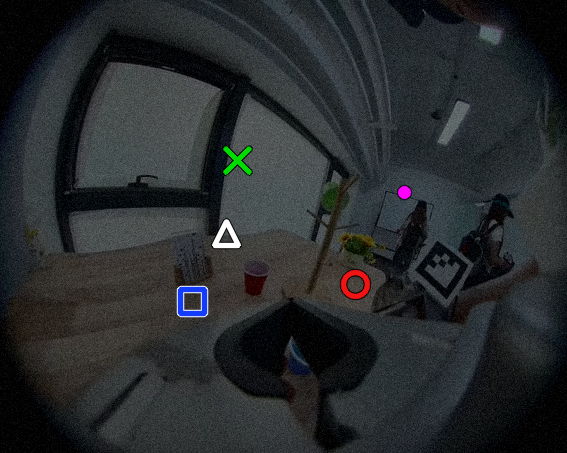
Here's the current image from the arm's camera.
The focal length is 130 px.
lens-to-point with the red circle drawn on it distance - 48.9 centimetres.
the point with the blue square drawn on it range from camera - 25.7 centimetres.
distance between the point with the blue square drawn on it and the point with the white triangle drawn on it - 87.8 centimetres.
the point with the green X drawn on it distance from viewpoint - 93.0 centimetres.
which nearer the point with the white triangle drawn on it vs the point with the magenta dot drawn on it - The point with the white triangle drawn on it.
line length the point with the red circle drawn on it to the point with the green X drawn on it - 110.1 centimetres.
